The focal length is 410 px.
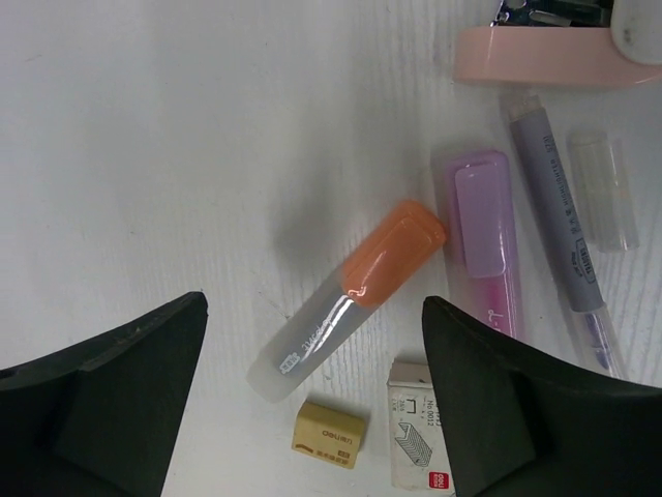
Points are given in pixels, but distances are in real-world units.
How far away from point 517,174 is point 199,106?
0.134 metres

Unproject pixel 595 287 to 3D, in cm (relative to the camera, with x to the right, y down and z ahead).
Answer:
(9.9, 1.2, 14.8)

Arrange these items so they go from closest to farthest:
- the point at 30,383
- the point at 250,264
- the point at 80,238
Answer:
the point at 30,383, the point at 250,264, the point at 80,238

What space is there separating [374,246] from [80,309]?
0.176 metres

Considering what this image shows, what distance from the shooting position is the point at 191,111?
17.7cm

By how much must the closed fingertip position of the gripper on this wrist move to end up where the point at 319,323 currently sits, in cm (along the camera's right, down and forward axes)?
(0.2, 1.5, 3.9)

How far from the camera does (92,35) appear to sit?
0.590ft

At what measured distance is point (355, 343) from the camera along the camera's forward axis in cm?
18.7

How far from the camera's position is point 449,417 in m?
0.116

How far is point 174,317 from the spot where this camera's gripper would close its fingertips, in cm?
5.0

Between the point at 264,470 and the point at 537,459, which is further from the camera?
the point at 264,470

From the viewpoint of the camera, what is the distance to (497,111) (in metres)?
0.146

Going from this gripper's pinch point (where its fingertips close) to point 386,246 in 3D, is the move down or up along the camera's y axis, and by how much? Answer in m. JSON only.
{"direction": "up", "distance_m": 0.020}

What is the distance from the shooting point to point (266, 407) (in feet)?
0.691

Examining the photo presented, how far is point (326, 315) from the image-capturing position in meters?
0.186

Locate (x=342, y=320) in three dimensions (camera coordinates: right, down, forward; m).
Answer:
(0.007, 0.030, 0.184)

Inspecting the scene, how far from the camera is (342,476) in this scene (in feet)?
0.687

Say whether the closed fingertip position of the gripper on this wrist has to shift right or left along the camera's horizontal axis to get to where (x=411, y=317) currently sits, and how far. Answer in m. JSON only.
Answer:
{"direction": "right", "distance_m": 0.042}

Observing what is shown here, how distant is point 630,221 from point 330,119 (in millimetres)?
117

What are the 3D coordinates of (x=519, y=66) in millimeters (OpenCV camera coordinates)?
(59, -57, 122)

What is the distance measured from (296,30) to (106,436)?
0.489ft

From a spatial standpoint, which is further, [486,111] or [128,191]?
[128,191]

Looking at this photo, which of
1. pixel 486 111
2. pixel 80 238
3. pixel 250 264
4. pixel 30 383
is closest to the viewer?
pixel 30 383

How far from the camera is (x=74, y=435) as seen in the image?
0.242 feet

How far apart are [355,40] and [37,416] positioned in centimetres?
15.0

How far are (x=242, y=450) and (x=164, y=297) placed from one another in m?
0.095

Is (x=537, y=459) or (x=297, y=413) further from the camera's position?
(x=297, y=413)
